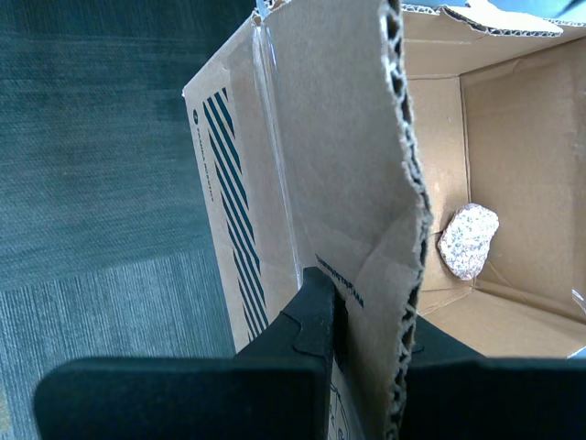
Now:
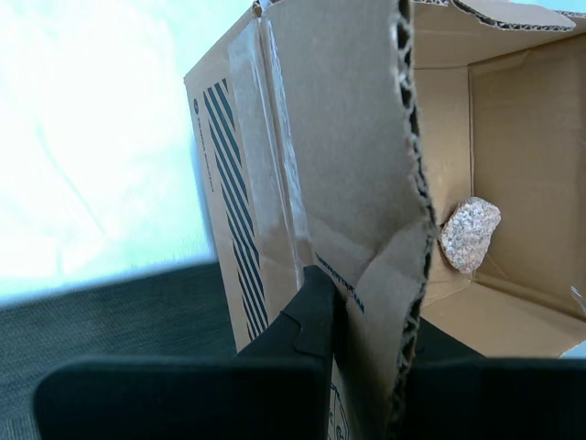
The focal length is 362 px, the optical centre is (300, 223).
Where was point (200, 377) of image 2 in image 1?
on the gripper
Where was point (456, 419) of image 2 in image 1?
on the gripper
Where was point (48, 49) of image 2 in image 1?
out of view
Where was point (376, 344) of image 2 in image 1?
on the gripper
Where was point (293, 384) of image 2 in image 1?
on the gripper
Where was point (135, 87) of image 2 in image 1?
out of view
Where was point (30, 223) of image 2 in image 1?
out of view
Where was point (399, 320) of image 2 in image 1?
on the gripper
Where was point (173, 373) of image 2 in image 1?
on the gripper
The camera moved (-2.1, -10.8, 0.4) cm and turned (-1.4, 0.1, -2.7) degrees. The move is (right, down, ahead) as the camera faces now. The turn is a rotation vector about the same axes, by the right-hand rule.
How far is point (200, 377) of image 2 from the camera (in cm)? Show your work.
Match in image 1: it moves with the camera, so can't triangulate
Estimated depth ~ 3.4 cm
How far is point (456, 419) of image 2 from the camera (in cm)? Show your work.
Match in image 1: it moves with the camera, so can't triangulate
Estimated depth ~ 4.2 cm
